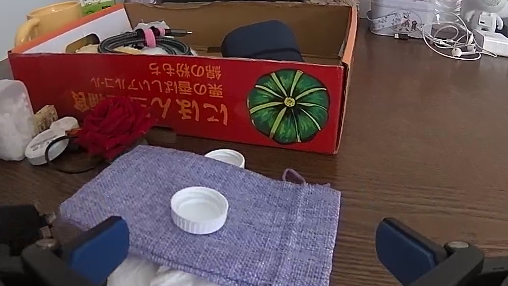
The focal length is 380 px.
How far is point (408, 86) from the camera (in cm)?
39.4
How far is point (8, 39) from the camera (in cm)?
102.5
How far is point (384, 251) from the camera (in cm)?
11.8
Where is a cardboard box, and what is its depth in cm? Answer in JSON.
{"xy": [257, 101], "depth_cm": 27.3}
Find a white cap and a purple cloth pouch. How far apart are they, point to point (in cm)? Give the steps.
White cap: pixel (197, 208), depth ≈ 19.6 cm
Purple cloth pouch: pixel (271, 252), depth ≈ 18.4 cm
Difference in the image plane ≈ 4.3 cm
Depth difference = 19.6 − 18.4 = 1.2 cm
Distance = √(difference in the image plane² + depth difference²) = √(4.3² + 1.2²) = 4.5 cm
